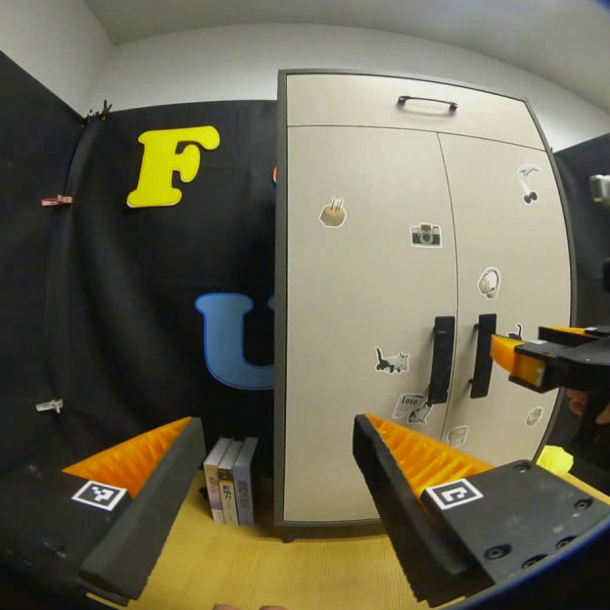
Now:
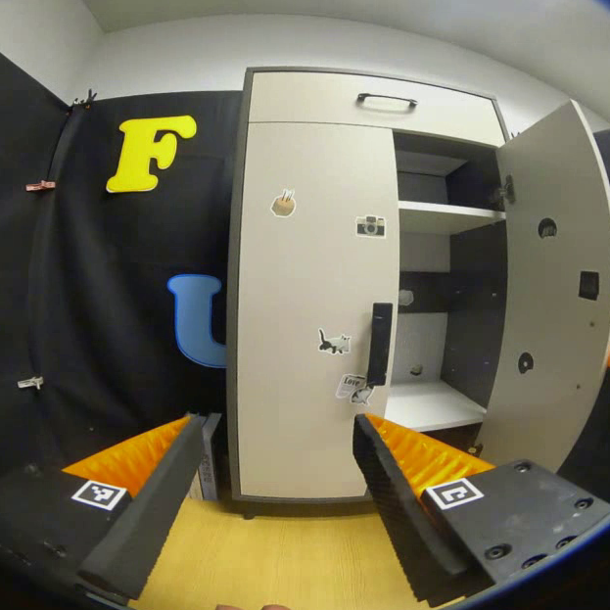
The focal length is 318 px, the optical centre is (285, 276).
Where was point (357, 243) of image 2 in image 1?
[413, 253]
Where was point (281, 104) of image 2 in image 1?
[321, 107]
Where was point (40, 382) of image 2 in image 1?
[60, 405]
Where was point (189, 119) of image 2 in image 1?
[211, 130]
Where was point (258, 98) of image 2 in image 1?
[296, 101]
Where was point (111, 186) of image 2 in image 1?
[131, 200]
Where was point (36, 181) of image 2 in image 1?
[52, 196]
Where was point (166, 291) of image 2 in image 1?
[194, 311]
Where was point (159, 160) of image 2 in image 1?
[181, 172]
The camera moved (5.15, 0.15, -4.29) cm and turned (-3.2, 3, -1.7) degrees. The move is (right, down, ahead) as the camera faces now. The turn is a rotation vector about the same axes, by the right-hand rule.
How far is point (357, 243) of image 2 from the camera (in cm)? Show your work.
Same point in image 1: (413, 253)
Lens distortion: too large to triangulate
Estimated depth ≈ 48.5 cm
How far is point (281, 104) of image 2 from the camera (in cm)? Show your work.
Same point in image 1: (321, 107)
Lens distortion: too large to triangulate
Estimated depth ≈ 49.5 cm
